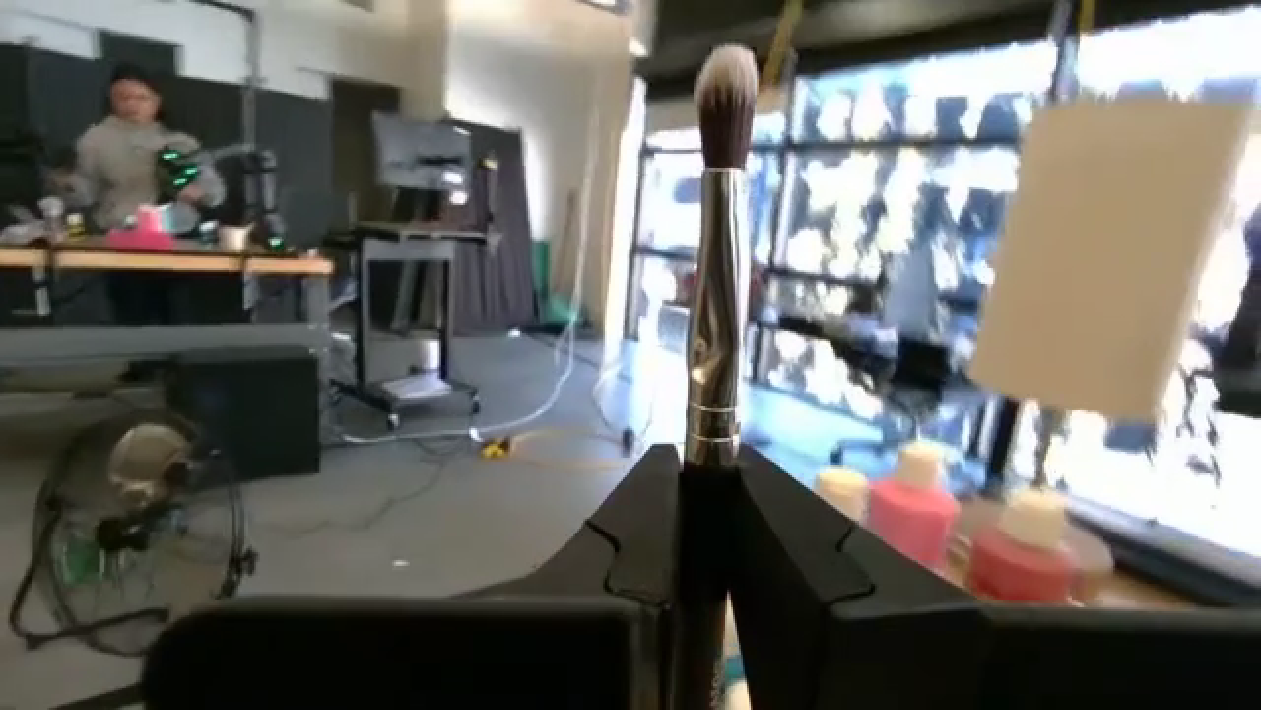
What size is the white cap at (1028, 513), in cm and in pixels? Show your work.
Actual size ≈ 3.2 cm
Endpoints: (1005, 506), (1067, 526)
Size in the image = √((1067 - 1005)² + (526 - 506)²) = 65 px
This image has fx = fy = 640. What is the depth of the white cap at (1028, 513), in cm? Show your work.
Depth = focal length · actual size / size in the image = 640 · 3.2 / 65 = 31.5 cm
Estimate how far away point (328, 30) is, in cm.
448.0
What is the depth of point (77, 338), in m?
2.232
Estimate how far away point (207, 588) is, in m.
1.393
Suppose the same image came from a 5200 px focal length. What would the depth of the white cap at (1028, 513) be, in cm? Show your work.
Depth = focal length · actual size / size in the image = 5200 · 3.2 / 65 = 256.0 cm
